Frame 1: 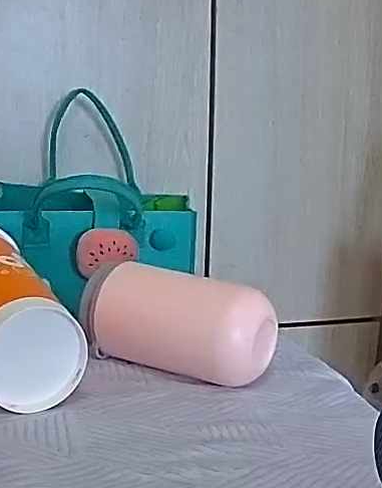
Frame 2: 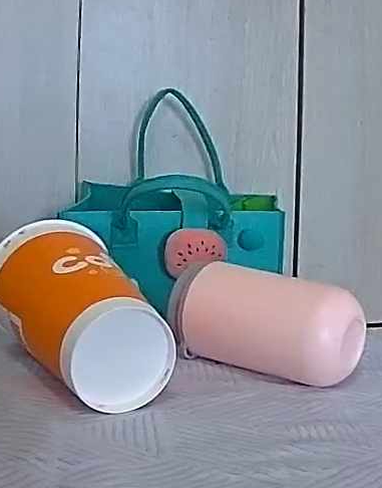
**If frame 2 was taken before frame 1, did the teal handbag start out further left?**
no

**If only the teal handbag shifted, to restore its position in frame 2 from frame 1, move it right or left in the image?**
right

